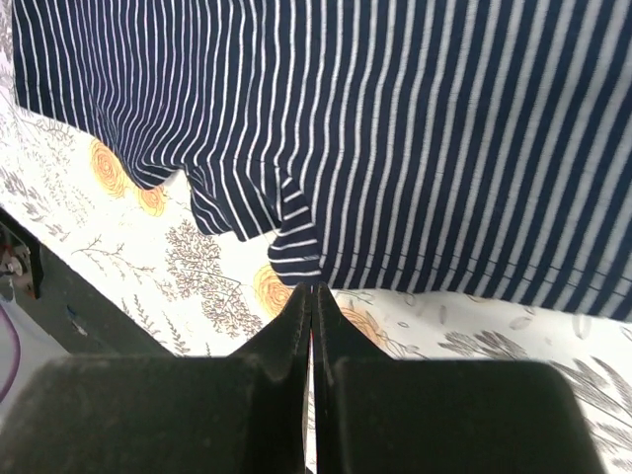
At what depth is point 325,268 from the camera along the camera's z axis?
17.2 centimetres

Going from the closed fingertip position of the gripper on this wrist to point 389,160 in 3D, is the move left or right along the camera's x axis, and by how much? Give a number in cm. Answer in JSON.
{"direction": "right", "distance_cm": 2.9}

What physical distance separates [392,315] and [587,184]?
0.089m

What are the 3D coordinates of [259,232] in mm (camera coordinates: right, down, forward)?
(-28, -4, 188)

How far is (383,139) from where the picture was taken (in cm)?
14.6

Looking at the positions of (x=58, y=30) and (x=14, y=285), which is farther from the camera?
(x=14, y=285)

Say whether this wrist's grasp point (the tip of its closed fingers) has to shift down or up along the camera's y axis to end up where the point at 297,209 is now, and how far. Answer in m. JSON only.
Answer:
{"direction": "up", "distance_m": 0.033}

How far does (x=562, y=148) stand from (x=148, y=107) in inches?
7.49

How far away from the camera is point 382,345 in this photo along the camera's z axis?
181mm

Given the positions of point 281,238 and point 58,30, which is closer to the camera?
point 281,238

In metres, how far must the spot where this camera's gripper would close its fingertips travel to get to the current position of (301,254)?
0.031

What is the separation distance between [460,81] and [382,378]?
12.2 cm

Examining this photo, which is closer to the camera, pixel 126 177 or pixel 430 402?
pixel 430 402

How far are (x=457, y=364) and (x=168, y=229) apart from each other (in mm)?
228

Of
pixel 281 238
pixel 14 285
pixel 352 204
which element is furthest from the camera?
pixel 14 285

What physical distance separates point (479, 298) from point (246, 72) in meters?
0.135

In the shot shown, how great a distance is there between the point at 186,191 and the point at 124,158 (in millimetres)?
41

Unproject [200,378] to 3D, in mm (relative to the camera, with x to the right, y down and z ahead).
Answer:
(-10, 12, 33)

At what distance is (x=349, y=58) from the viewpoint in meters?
0.143

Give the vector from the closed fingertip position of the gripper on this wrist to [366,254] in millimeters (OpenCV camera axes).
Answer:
(22, -14, 12)

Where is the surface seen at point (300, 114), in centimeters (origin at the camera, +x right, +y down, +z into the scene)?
(-0.6, -5.3, 16.0)

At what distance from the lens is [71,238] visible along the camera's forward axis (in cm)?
30.6

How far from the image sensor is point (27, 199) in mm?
326

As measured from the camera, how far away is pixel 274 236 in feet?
0.634

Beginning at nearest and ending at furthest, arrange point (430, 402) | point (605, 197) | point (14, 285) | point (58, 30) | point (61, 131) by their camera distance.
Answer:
1. point (430, 402)
2. point (605, 197)
3. point (58, 30)
4. point (61, 131)
5. point (14, 285)

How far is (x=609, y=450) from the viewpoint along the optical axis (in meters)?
0.143

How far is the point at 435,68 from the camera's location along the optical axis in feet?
0.427
